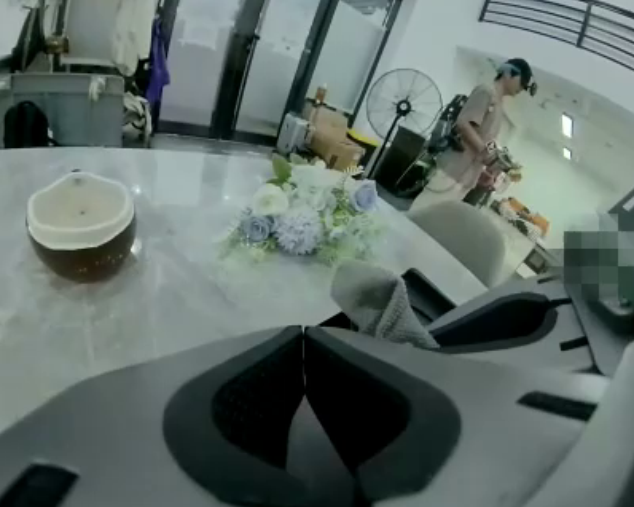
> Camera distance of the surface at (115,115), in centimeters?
Roughly 120.9 centimeters.
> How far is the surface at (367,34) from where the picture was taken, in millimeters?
Roughly 2183 millimeters.
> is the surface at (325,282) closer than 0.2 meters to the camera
No.
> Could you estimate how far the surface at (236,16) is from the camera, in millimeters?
Roughly 1536 millimeters.
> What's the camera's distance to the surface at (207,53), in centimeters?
Roughly 167.4 centimeters.
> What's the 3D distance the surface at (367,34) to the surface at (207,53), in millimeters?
Roughly 1929 millimeters.
